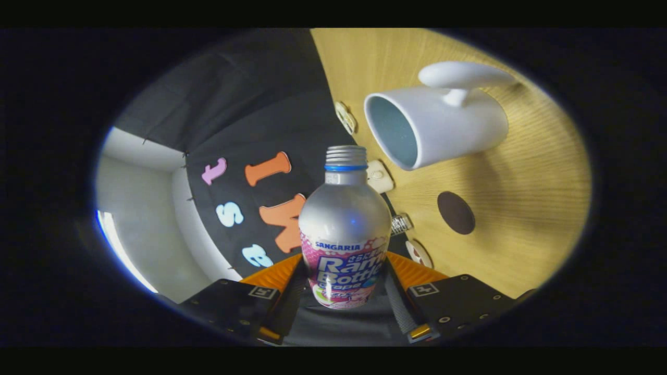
range to the silver screw cap near (400, 224) - 55 cm
range to the dark brown round coaster near (456, 212) - 23 cm
range to the silver aluminium bottle near (344, 224) - 9 cm
range to the white cup near (443, 125) - 8 cm
range to pixel (249, 280) - 9 cm
